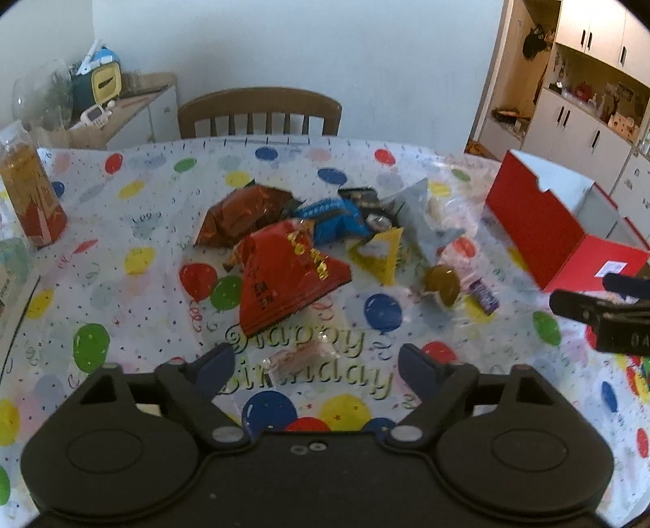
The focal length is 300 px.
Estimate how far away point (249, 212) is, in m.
0.277
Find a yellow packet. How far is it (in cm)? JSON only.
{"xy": [375, 255], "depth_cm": 30.7}
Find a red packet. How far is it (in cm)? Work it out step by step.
Pixel: (287, 273)
Endpoints: (257, 230), (301, 308)
Size in pixels = sqrt((301 - 257)**2 + (308 - 230)**2) = 90 px
Physical size ~ 7.6 cm
Distance from the camera = focal length * physical size / size in pixels = 300 * 7.6 / 90 = 25.3 cm
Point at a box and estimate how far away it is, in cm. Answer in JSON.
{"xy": [567, 230], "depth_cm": 27.7}
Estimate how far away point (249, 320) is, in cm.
23.8
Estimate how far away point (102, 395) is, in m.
0.073
